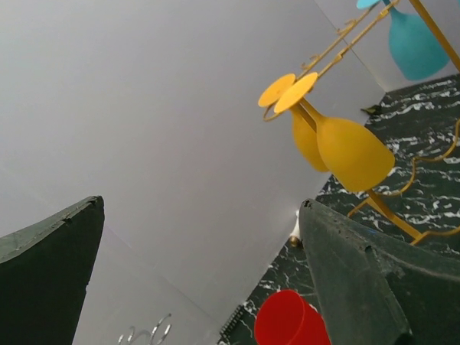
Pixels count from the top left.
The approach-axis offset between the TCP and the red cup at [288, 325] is 4 centimeters.
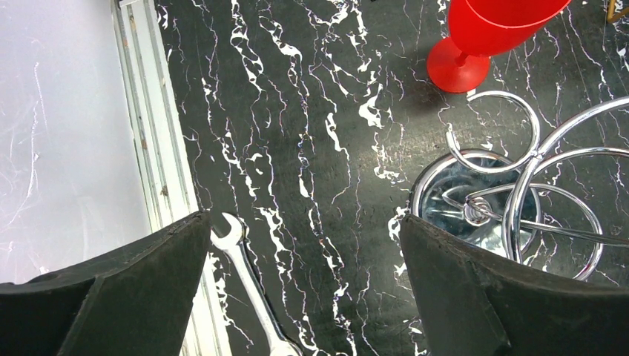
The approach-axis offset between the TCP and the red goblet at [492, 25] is 17 centimeters.
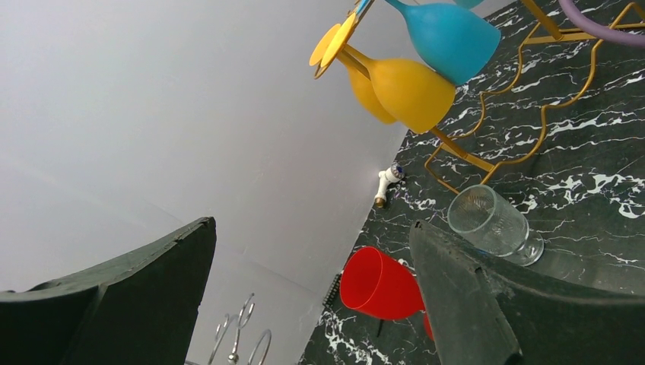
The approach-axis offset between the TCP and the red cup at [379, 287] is 7 centimeters.
